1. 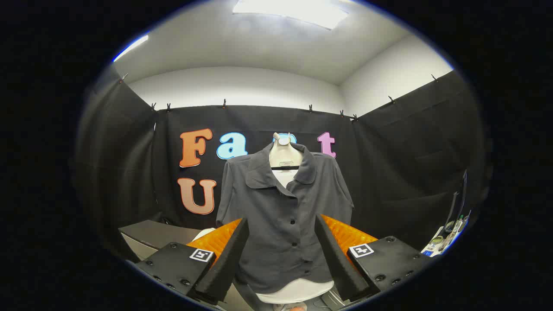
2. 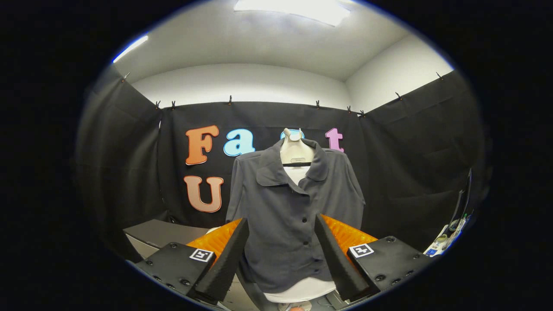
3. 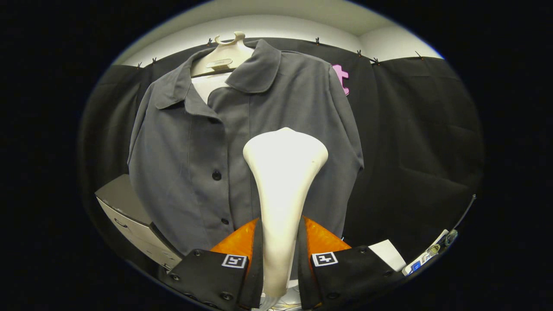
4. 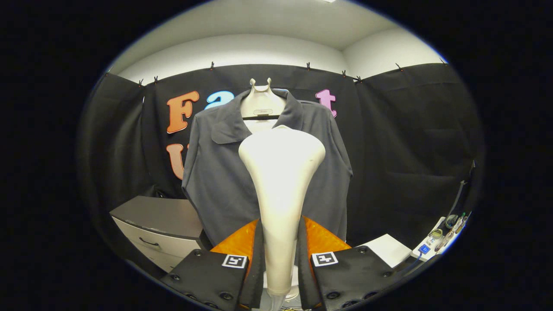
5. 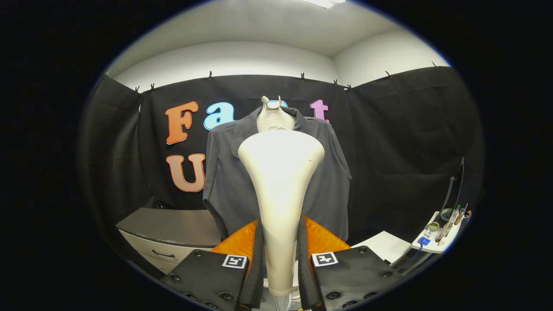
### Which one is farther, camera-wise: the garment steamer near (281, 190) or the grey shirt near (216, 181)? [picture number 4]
The grey shirt

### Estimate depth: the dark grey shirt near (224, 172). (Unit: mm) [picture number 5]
Roughly 369 millimetres

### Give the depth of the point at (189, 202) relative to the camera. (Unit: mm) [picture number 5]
Roughly 1009 millimetres

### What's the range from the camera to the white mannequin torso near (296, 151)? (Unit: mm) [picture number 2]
Roughly 541 millimetres

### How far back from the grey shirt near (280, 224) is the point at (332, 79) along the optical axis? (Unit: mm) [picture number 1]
Roughly 1730 millimetres

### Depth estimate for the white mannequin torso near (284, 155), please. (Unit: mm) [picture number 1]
Roughly 560 millimetres

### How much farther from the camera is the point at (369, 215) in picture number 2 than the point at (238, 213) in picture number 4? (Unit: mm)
899 millimetres

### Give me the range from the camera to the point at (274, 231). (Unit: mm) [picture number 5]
Roughly 117 millimetres

